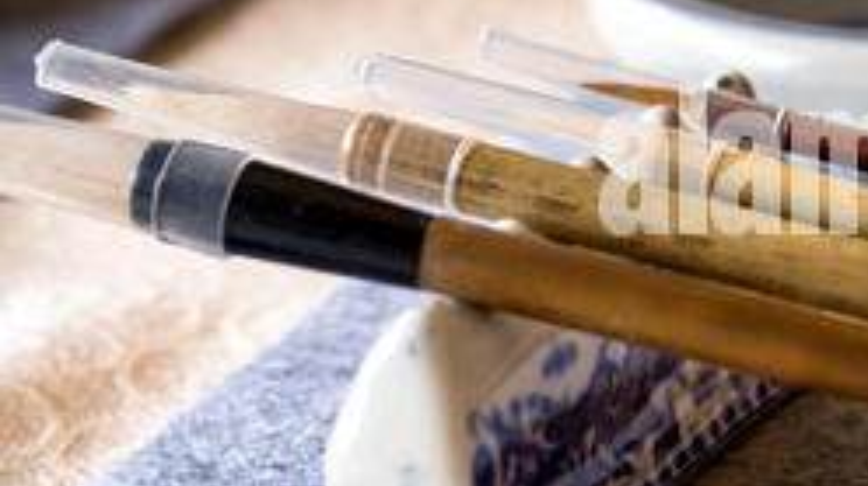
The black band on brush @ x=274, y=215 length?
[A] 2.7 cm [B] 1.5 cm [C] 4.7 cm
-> [A]
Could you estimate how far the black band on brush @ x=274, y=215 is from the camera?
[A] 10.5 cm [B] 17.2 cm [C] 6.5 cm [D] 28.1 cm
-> [D]
